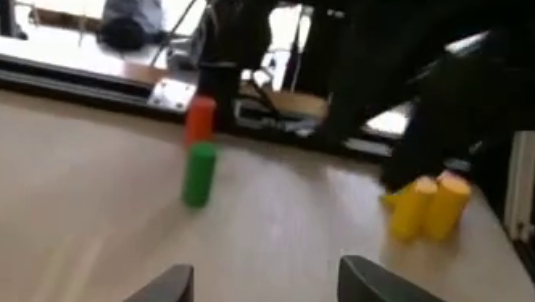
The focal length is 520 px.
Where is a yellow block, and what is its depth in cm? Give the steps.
Pixel: (450, 199)
Endpoints: (435, 238), (458, 176)
Span in pixels = √((458 − 435)² + (238 − 176)²) = 66 px
True span ≈ 7.0 cm
Depth = focal length × true span / span in pixels = 520 × 7.0 / 66 = 55.2 cm
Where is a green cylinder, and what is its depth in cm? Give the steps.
Pixel: (200, 171)
Endpoints: (194, 207), (204, 142)
Span in pixels = √((204 − 194)² + (207 − 142)²) = 66 px
True span ≈ 6.9 cm
Depth = focal length × true span / span in pixels = 520 × 6.9 / 66 = 54.4 cm
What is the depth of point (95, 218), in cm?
50.0
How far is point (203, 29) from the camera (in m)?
0.61
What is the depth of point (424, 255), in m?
0.53
